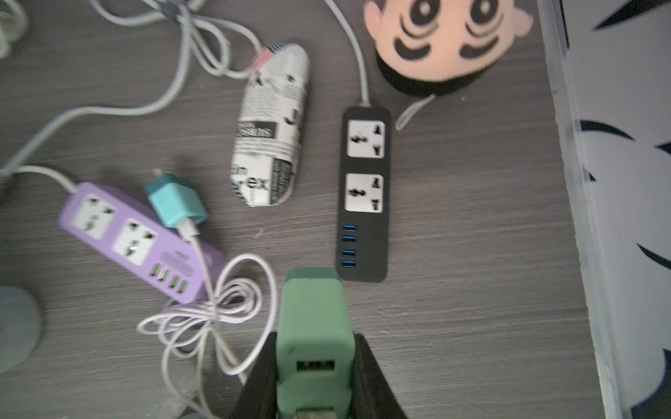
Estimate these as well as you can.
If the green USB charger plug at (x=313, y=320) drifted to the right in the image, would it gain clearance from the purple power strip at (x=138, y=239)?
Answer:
Yes
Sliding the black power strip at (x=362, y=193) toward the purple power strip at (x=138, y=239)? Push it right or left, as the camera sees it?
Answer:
Left
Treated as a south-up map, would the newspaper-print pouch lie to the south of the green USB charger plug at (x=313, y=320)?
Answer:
Yes
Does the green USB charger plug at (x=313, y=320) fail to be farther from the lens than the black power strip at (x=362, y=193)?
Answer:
Yes
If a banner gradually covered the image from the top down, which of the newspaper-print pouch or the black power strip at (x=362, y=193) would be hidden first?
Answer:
The newspaper-print pouch
